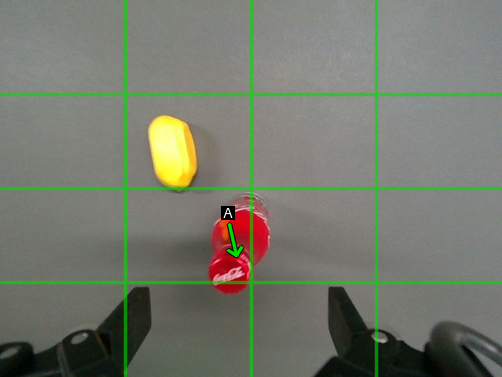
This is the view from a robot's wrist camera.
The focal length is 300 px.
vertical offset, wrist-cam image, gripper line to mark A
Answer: Go 0.9cm up.
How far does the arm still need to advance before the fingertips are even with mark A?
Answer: Something like 3.0cm.
